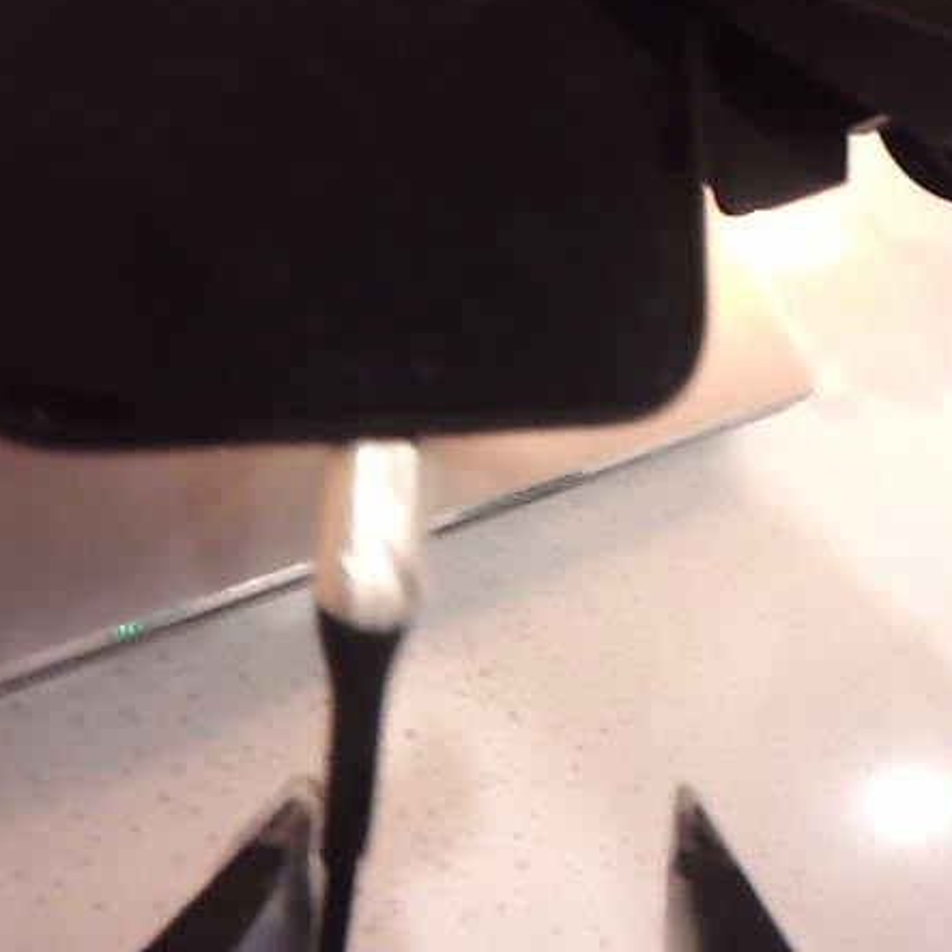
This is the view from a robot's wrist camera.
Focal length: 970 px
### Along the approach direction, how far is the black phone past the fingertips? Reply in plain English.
The black phone lies ahead of the gripper tips, along the gripper axis, by 0.025 m.

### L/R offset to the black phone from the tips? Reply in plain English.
The left-right offset of the black phone with respect to the end effector is 0.022 m left.

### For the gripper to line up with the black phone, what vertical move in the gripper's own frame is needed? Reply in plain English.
On the wrist cam picture, the black phone is away from where the fingers aim, vertically, by 0.057 m up.

